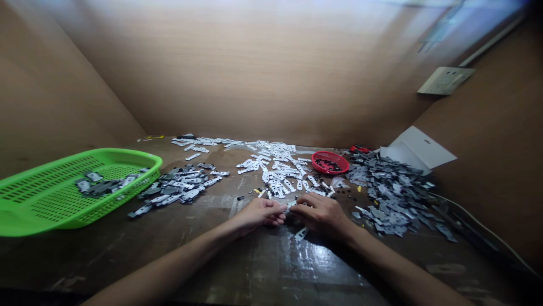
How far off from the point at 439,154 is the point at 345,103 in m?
0.40

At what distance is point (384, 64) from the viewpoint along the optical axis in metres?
0.41

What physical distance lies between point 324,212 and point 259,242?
0.566ft

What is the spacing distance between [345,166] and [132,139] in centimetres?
97.4

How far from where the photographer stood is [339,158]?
0.57 m

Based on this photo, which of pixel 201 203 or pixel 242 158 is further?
pixel 242 158

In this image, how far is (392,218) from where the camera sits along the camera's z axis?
0.35 meters

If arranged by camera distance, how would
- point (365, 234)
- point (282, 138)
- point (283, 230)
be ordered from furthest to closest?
point (282, 138) > point (283, 230) > point (365, 234)

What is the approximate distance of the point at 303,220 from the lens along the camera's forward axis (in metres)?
0.29

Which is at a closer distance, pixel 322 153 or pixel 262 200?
pixel 262 200

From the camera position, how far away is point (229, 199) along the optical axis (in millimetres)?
385

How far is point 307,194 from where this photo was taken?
30.6 centimetres

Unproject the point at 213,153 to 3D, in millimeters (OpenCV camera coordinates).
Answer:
(-266, 6, 577)

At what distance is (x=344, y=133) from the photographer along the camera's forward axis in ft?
2.00

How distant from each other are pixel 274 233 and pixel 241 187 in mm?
185

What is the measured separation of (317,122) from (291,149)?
0.637 ft

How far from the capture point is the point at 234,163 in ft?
1.70

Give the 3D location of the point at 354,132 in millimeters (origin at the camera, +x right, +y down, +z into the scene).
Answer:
(361, -119, 602)

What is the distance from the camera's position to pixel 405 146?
22.31 inches

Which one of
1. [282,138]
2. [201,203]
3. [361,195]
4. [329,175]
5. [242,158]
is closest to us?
[201,203]

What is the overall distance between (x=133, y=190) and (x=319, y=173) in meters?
0.58

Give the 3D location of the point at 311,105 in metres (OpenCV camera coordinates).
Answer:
(0.143, -0.238, 0.518)
